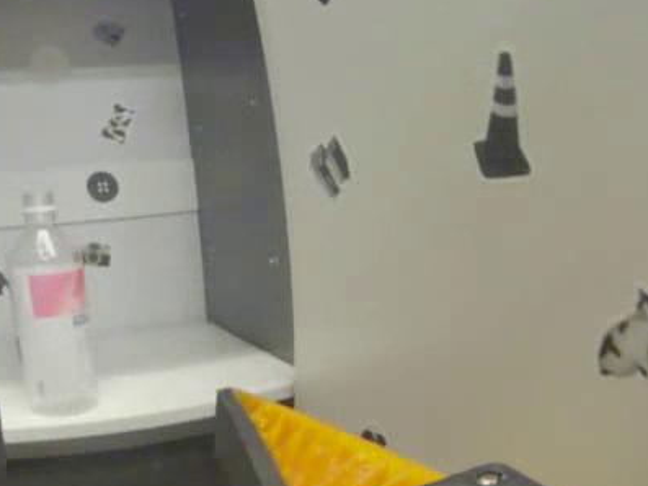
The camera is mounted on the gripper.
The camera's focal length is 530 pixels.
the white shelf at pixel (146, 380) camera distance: 18.6 in
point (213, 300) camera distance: 26.5 in
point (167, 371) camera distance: 19.6 in
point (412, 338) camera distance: 12.8 in
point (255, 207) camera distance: 21.0 in
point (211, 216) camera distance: 25.2 in
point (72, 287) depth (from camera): 14.6 in
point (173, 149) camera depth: 26.3 in
